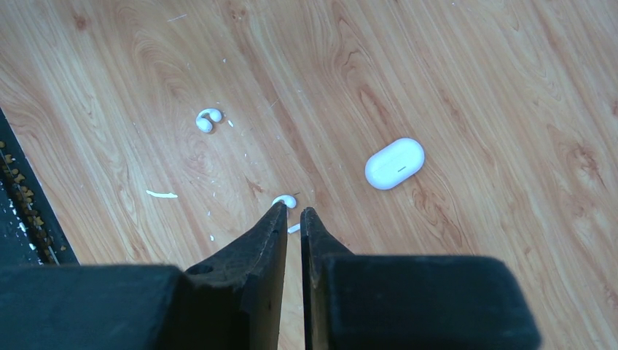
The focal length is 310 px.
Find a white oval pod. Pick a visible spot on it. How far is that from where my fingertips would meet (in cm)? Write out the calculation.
Where the fingertips would meet: pixel (293, 211), depth ≈ 14.9 cm
White oval pod: pixel (396, 163), depth ≈ 32.4 cm
Forward = object depth − fingertip depth = 32.4 − 14.9 = 17.5 cm
Right of the fingertips ≈ 9.9 cm
Down from the fingertips ≈ -2.8 cm
Straight-line distance = √(forward² + right² + down²) = √(17.5² + 9.9² + (-2.8)²) = 20.3 cm
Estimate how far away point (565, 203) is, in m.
0.354
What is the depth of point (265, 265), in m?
0.082
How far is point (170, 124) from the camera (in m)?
0.340
